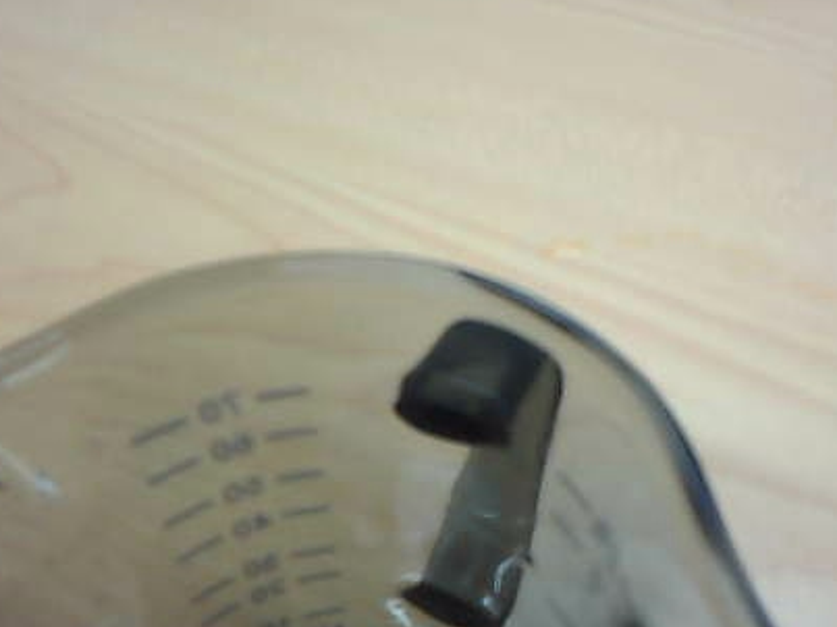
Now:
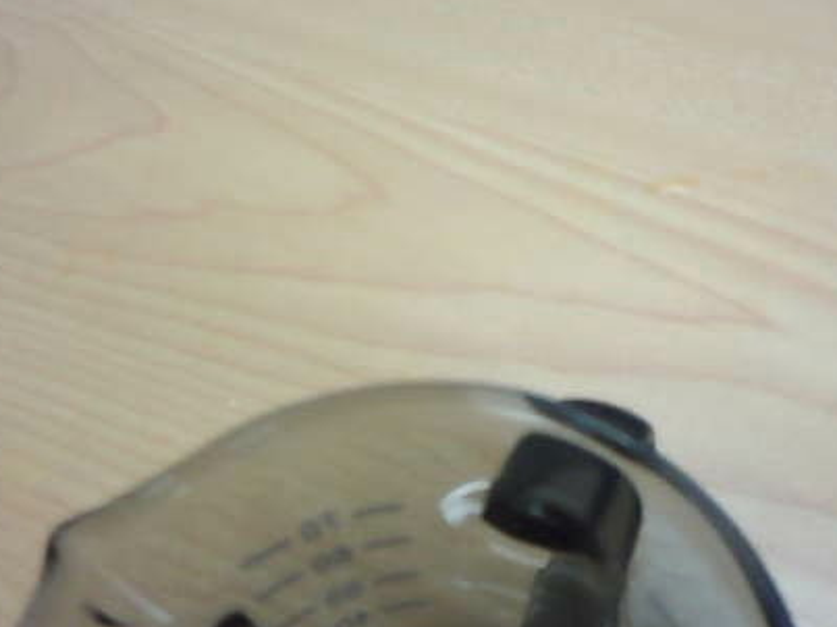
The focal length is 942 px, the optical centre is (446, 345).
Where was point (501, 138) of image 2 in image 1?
[402, 201]
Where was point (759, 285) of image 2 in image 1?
[641, 344]
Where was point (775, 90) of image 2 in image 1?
[662, 159]
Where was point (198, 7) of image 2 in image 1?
[109, 69]
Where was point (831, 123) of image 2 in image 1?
[712, 191]
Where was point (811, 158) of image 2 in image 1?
[692, 224]
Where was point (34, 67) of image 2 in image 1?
out of view
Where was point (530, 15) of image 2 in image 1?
[435, 84]
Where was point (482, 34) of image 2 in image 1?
[388, 101]
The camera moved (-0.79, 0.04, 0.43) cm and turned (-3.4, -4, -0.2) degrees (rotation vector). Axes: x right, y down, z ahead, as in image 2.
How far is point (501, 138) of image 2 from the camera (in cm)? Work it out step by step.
In image 1: (402, 201)
Lens distortion: small
Without the rotation = (402, 201) rotated by (3.4, 4, 0.2) degrees = (468, 143)
Parallax in x = 468 − 501 = -33 px
Pixels from centre = 468 − 446 = 22 px
Depth = (focal length × move right − pixels from centre × move ahead) / parallax = (942 × (-0.79) − 22 × 0.43) / (-33) = (-744.18 − 9.46) / (-33) = -753.64 / (-33) = 22.8 cm
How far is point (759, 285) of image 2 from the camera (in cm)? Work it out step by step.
In image 1: (641, 344)
Lens distortion: small
Without the rotation = (641, 344) rotated by (3.4, 4, 0.2) degrees = (711, 288)
Parallax in x = 711 − 759 = -48 px
Pixels from centre = 711 − 446 = 265 px
Depth = (focal length × move right − pixels from centre × move ahead) / parallax = (942 × (-0.79) − 265 × 0.43) / (-48) = (-744.18 − 113.95) / (-48) = -858.13 / (-48) = 17.9 cm
